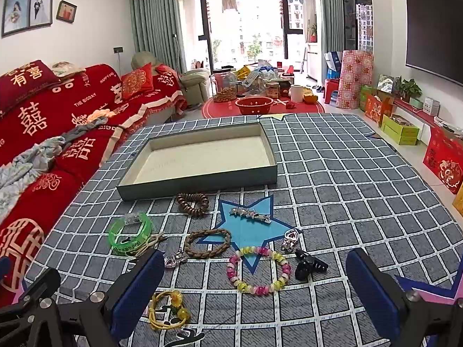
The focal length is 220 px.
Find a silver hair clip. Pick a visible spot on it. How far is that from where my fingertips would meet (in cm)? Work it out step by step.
Where the fingertips would meet: pixel (255, 248), depth ≈ 12.9 cm
Silver hair clip: pixel (249, 213), depth ≈ 30.5 cm
Ahead = object depth - fingertip depth = 30.5 - 12.9 = 17.6 cm
Right of the fingertips ≈ -0.8 cm
Down from the fingertips ≈ -0.3 cm
Straight-line distance = sqrt(ahead^2 + right^2 + down^2) = sqrt(17.6^2 + (-0.8)^2 + (-0.3)^2) = 17.6 cm
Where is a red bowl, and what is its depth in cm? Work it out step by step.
Location: (262, 107)
Edges: (237, 106), (271, 105)
Apparent size = sqrt((271 - 237)^2 + (106 - 105)^2) = 34 px
Actual size ≈ 15.3 cm
Depth = focal length * actual size / apparent size = 220 * 15.3 / 34 = 99.0 cm
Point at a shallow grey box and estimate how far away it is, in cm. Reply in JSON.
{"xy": [231, 156], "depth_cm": 44.5}
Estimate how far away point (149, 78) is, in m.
1.92
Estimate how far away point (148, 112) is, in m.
1.55
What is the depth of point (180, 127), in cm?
63.3
